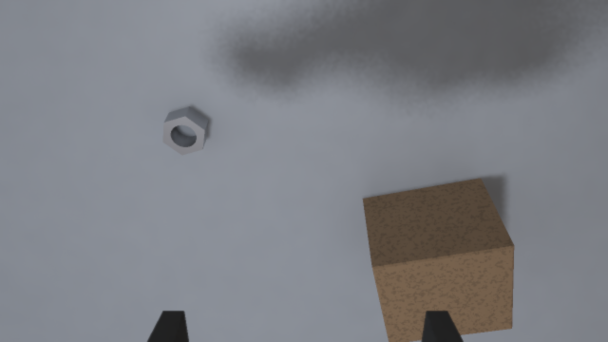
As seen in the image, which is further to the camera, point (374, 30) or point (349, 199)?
point (349, 199)

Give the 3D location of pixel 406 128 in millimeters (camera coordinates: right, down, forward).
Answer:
(50, -21, 231)

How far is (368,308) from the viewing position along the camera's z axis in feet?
1.02

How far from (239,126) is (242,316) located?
14.8 cm

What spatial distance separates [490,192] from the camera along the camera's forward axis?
0.25 metres

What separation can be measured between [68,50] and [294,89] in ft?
0.34

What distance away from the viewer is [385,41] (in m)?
0.21

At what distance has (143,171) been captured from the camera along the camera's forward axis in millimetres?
249

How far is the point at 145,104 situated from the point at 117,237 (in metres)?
0.09

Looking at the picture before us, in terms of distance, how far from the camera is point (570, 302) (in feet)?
1.00

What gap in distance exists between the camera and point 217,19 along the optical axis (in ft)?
0.66

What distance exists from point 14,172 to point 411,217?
210 millimetres

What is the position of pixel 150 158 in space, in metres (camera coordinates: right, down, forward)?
(-0.080, -0.007, 0.244)

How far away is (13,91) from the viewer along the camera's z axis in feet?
0.73

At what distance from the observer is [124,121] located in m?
0.23

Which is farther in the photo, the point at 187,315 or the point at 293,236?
the point at 187,315

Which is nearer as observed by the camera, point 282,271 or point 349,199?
point 349,199
